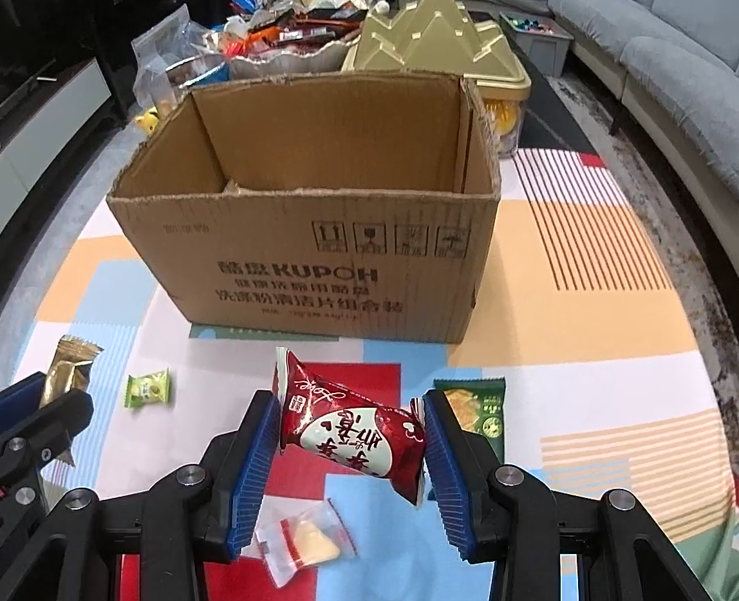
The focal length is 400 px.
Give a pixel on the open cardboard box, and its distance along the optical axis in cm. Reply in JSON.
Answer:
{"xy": [318, 249], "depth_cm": 22.0}

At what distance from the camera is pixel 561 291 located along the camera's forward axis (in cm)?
32.5

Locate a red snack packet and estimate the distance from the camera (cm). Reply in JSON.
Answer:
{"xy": [350, 429], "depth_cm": 10.8}

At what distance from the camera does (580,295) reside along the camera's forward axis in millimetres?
322

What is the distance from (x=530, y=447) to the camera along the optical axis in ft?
0.83

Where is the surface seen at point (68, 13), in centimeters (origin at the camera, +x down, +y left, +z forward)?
(-123.1, 126.7, 97.6)

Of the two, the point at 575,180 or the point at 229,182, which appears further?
the point at 575,180

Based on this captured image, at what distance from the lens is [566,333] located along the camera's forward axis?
301 millimetres

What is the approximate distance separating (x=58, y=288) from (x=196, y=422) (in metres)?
0.28

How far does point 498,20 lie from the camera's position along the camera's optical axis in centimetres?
144.9

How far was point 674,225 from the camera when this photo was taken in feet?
2.93

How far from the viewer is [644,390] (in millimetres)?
265

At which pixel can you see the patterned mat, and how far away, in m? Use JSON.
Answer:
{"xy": [588, 301], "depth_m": 0.318}

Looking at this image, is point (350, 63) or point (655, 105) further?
point (655, 105)

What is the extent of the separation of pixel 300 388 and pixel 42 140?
1.54 meters

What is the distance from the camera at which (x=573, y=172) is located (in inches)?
16.51

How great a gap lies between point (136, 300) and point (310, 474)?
248 mm

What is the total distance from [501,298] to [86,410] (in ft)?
1.00

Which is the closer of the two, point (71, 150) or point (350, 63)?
point (350, 63)

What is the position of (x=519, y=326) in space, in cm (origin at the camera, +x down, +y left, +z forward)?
(2.1, -12.3, 30.9)
